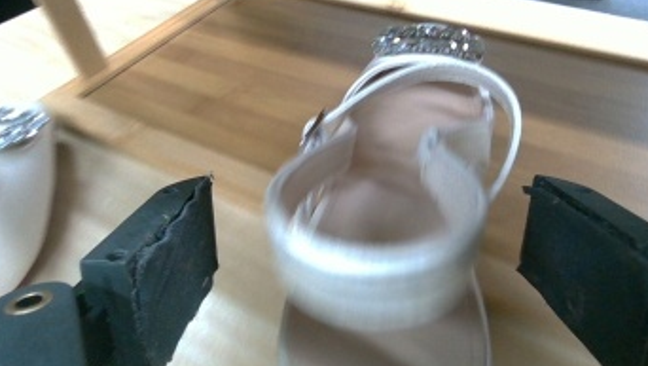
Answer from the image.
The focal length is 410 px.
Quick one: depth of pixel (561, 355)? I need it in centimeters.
About 15.2 centimeters.

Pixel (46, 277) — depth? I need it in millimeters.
Roughly 190 millimeters from the viewpoint.

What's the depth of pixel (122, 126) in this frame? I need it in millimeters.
Approximately 245 millimeters.

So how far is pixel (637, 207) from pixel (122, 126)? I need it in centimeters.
Roughly 27.6 centimeters.

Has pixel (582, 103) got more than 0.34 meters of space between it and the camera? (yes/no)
no

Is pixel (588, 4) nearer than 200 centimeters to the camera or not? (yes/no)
yes

